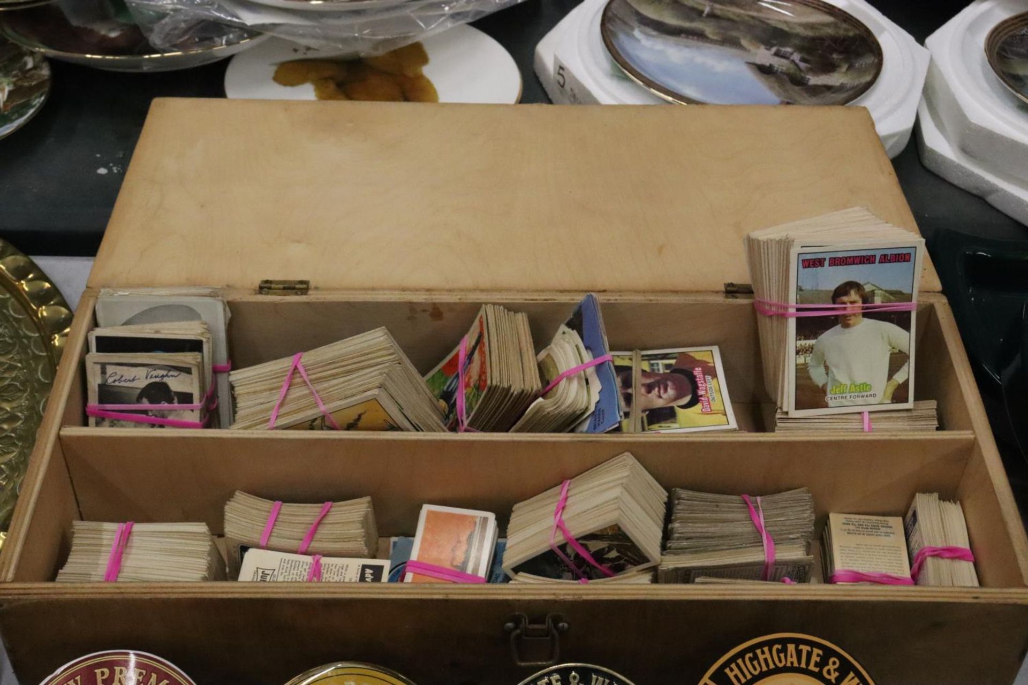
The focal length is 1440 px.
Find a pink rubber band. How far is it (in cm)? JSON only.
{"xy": [832, 308], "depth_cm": 74.0}
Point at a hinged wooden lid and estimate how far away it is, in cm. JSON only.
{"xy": [478, 191], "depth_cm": 82.7}
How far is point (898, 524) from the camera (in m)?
0.74
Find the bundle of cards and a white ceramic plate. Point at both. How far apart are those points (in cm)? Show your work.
Bundle of cards: pixel (340, 389), depth ≈ 73.2 cm
White ceramic plate: pixel (445, 70), depth ≈ 96.5 cm
Gap across the image ≈ 21.1 cm
Depth gap = 96.5 - 73.2 = 23.3 cm
Distance = √(gap across the image² + depth gap²) = √(21.1² + 23.3²) = 31.4 cm
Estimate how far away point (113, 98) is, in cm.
97.6
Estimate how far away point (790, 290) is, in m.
0.74
